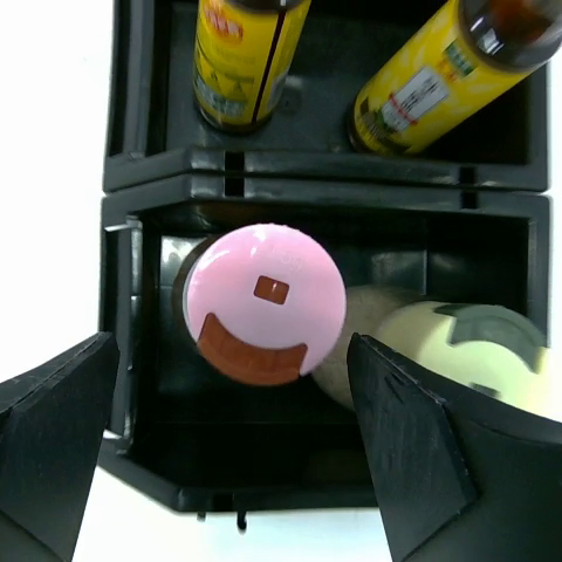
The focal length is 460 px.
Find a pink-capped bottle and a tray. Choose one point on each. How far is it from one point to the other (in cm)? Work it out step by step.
Pink-capped bottle: pixel (266, 300), depth ≈ 13.0 cm
Tray: pixel (150, 193), depth ≈ 17.8 cm
Difference in the image plane ≈ 5.6 cm
Depth difference = 17.8 - 13.0 = 4.8 cm
Total distance = √(difference in the image plane² + depth difference²) = √(5.6² + 4.8²) = 7.4 cm
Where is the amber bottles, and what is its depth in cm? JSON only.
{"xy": [240, 53], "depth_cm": 16.4}
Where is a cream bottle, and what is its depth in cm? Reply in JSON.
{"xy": [468, 353], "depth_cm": 13.6}
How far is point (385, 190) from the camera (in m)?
0.168
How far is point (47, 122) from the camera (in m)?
0.236
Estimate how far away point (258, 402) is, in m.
0.237
